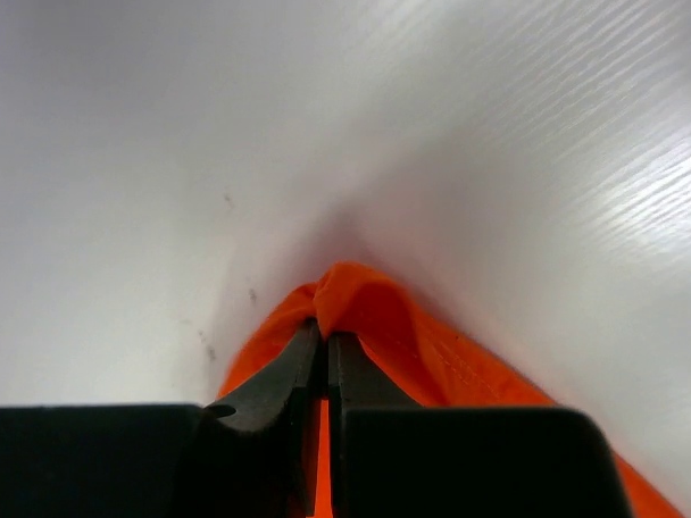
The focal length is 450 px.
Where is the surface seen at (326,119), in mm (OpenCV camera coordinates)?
(-7, -49, 159)

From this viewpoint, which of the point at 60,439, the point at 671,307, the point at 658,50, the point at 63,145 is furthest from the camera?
the point at 63,145

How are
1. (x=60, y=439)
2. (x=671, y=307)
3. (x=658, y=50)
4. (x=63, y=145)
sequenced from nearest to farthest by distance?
1. (x=60, y=439)
2. (x=658, y=50)
3. (x=671, y=307)
4. (x=63, y=145)

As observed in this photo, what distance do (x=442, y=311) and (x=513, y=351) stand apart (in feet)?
0.111

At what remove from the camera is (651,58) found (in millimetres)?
129

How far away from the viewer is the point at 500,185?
0.155 meters

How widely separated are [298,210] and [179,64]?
68mm

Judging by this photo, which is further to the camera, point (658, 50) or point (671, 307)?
point (671, 307)

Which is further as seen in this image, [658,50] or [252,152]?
[252,152]

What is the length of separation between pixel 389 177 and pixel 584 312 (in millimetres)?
90

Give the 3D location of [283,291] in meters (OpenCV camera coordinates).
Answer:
(-0.027, 0.014, 0.196)

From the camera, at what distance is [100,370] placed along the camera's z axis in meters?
0.251

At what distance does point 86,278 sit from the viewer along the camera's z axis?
0.723 ft

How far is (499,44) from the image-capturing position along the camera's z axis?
137mm

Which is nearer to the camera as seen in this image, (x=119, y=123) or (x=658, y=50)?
(x=658, y=50)

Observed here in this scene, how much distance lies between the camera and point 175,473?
0.030m

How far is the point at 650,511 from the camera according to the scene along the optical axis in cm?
19.3

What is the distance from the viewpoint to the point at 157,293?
0.214 m

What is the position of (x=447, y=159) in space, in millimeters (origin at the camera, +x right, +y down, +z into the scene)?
(35, -34, 155)

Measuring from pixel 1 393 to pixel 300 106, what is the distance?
28.0 cm

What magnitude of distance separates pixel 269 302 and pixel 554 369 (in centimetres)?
12.4

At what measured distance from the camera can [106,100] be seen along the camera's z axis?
17.5cm
